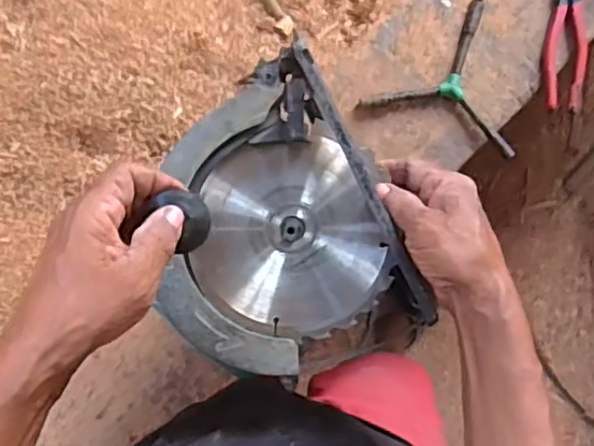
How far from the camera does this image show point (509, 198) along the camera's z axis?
132.2cm

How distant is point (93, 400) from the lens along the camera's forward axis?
0.707m

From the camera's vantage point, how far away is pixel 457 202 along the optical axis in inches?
18.47

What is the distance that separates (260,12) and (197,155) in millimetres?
504

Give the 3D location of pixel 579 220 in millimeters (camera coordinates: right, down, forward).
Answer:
(587, -5, 1308)

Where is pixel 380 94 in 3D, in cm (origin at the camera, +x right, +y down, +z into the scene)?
(9.2, -13.8, 70.1)

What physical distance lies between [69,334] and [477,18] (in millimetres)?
537

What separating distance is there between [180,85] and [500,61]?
1.420 feet

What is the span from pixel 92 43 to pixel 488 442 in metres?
0.681

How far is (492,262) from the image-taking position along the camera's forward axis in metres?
0.449

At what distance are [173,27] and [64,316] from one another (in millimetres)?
603

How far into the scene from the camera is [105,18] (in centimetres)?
86.4

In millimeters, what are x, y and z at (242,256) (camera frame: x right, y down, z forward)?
(-40, 26, 517)

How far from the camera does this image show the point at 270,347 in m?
0.500

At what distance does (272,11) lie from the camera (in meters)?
0.950

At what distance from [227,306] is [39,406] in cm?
14.8

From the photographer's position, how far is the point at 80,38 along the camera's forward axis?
85.1 centimetres

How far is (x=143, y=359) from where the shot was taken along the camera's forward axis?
70.9cm
